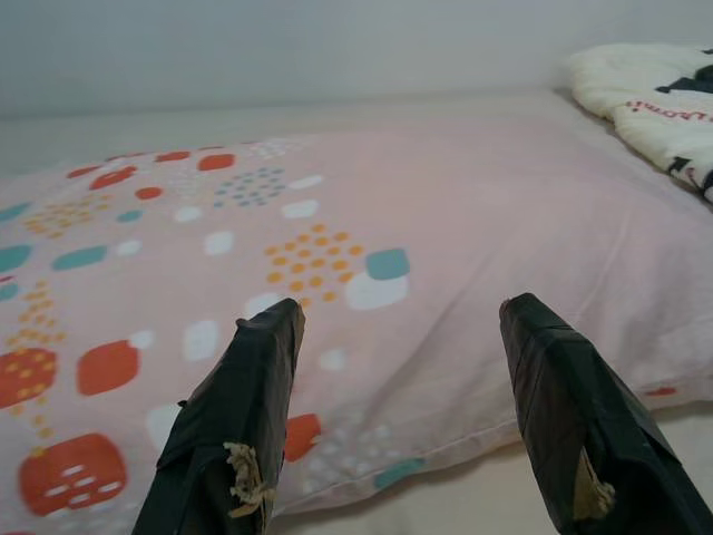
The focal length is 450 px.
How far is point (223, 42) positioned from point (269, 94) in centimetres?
12.1

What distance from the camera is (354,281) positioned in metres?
0.26

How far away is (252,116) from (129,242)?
2.026 ft

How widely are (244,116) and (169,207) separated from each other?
58.7cm

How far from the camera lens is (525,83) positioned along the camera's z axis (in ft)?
2.96

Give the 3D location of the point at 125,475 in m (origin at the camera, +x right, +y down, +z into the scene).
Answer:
(-0.111, 0.101, 0.216)

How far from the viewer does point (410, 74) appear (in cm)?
88.6

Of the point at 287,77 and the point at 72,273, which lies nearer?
the point at 72,273

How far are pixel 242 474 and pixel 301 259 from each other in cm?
20.6

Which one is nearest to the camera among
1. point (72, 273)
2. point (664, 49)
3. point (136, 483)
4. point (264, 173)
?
point (136, 483)

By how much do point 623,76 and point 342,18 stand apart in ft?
1.65

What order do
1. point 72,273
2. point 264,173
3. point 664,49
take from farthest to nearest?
point 664,49, point 264,173, point 72,273

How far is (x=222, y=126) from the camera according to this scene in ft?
2.66

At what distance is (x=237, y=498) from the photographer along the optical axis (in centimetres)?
6.5

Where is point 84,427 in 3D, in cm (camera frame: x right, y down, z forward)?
(-13.1, 7.9, 21.7)

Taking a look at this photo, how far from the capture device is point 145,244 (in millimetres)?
279

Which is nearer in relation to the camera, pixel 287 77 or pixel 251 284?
pixel 251 284

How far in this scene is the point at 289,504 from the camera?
23.7cm

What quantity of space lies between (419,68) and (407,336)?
772mm

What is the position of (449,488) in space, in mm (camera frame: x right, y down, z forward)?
(59, 142, 285)

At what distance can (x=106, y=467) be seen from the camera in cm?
21.6

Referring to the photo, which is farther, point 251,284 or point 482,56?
point 482,56

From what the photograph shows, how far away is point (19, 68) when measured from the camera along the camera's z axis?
0.87 m
